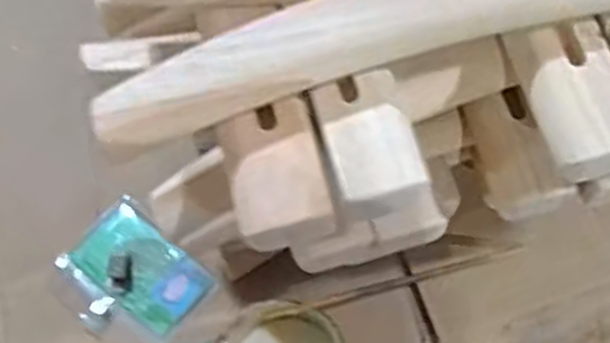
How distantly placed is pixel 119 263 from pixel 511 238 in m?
0.270

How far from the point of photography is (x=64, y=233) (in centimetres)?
58.1

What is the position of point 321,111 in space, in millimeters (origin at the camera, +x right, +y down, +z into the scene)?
(9, -28, 388)

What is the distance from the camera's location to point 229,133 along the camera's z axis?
38.7 centimetres

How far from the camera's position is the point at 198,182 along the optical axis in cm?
40.8

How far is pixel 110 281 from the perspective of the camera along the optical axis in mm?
547

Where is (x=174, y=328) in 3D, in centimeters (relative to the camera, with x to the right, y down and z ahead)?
(-8.6, 10.6, 53.5)

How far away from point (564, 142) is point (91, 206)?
0.354 metres

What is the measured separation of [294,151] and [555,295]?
25.1 centimetres

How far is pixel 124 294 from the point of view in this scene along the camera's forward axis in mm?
548

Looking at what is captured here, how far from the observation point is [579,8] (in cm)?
38.5

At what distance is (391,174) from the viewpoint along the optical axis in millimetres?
373

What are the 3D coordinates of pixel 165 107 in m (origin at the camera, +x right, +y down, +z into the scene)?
(-0.061, -0.028, 0.362)

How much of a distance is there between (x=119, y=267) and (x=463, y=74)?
0.270 metres

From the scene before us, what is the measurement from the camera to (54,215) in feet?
1.930

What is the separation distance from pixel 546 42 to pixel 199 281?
0.940ft

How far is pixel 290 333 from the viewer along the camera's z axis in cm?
51.5

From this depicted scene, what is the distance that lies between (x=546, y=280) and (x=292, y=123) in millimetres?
251
